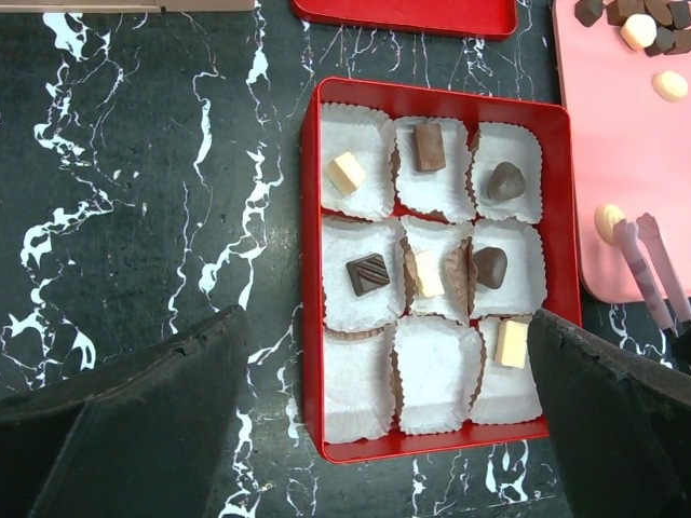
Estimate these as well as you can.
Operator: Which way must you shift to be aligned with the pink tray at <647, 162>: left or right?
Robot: Right, as far as I can tell.
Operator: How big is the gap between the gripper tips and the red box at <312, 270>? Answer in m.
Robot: 0.173 meters, roughly.
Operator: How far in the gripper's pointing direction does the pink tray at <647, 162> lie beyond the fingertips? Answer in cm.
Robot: About 29.0 centimeters, forward only.
